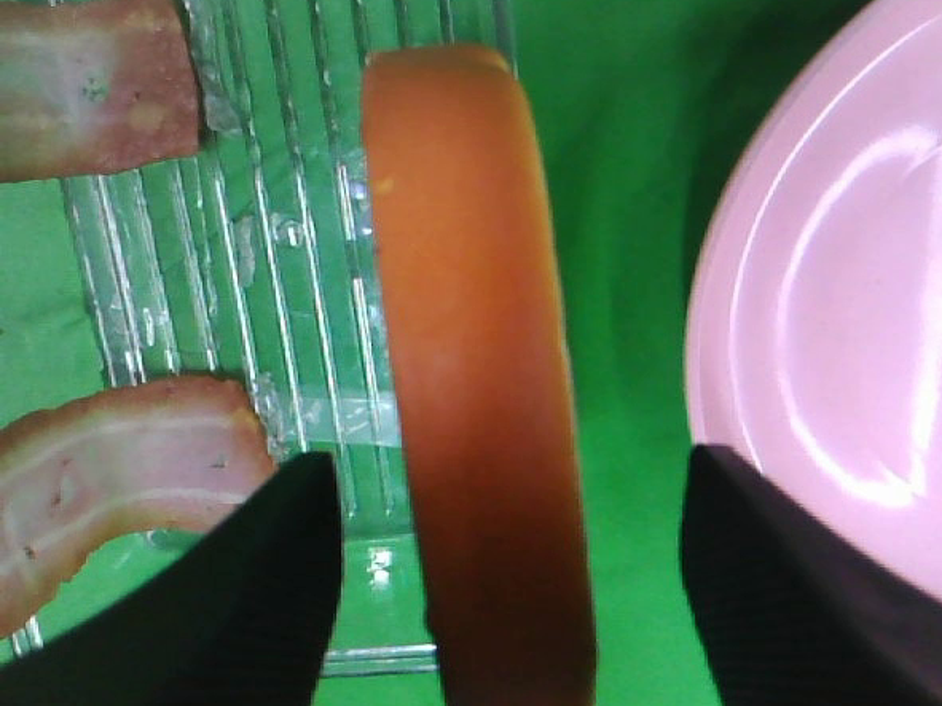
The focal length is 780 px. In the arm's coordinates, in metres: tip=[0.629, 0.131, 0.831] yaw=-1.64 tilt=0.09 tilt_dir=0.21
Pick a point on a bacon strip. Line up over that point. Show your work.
Bacon strip: at (98, 74)
Spot straight below the gripper: (509, 313)
Error right in the image ≈ -0.106 m
Error up in the image ≈ 0.061 m
Image right, in the arm's axes = (cos(yaw), sin(yaw)) = (cos(-1.64), sin(-1.64)) = (-0.069, -0.998)
Image up, in the arm's axes = (-sin(yaw), cos(yaw)) = (0.998, -0.069)
Move = error right * image right + error up * image up = -0.106 * (-0.069, -0.998) + 0.061 * (0.998, -0.069) = (0.068, 0.102) m
Goal = tip + move = (0.629, 0.131) + (0.068, 0.102) = (0.697, 0.233) m
Length of the move = sqrt(0.068^2 + 0.102^2) = 0.123 m
Lined up before moving (within 0.02 m)? 0.123 >= 0.02, so no
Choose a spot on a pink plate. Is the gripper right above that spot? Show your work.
Pink plate: at (855, 317)
Spot straight below the gripper: (509, 313)
Error right in the image ≈ 0.090 m
Error up in the image ≈ 0.003 m
Image right, in the arm's axes = (cos(yaw), sin(yaw)) = (cos(-1.64), sin(-1.64)) = (-0.069, -0.998)
Image up, in the arm's axes = (-sin(yaw), cos(yaw)) = (0.998, -0.069)
Move = error right * image right + error up * image up = 0.090 * (-0.069, -0.998) + 0.003 * (0.998, -0.069) = (-0.003, -0.090) m
Goal = tip + move = (0.629, 0.131) + (-0.003, -0.090) = (0.626, 0.041) m
Length of the move = sqrt((-0.003)^2 + (-0.090)^2) = 0.090 m
Lined up (within 0.02 m)? 0.090 >= 0.02, so no
